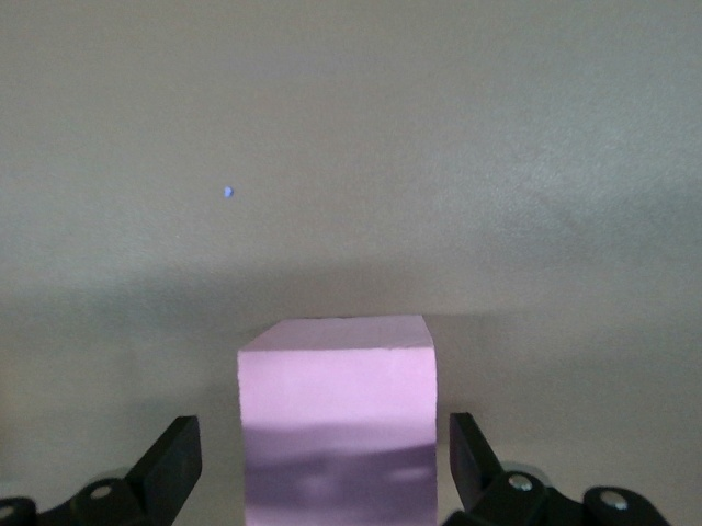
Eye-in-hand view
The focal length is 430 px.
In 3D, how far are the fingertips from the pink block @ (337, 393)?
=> approx. 3.6cm
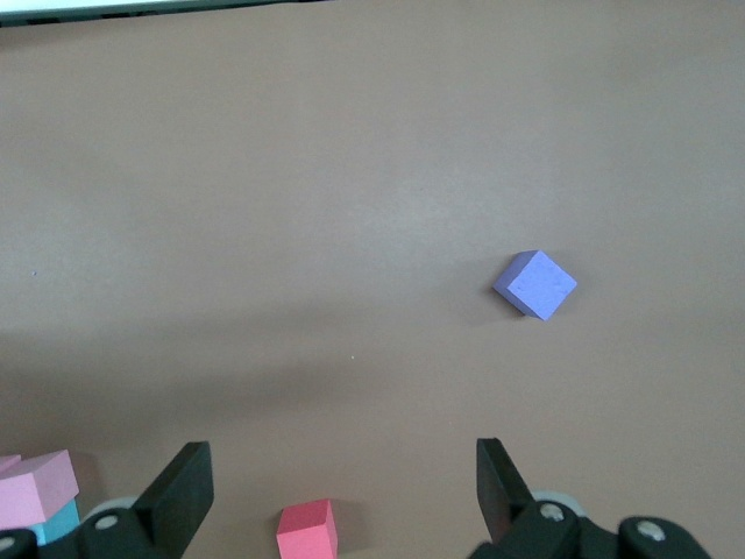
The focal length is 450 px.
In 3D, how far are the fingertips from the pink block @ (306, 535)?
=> approx. 43.9cm
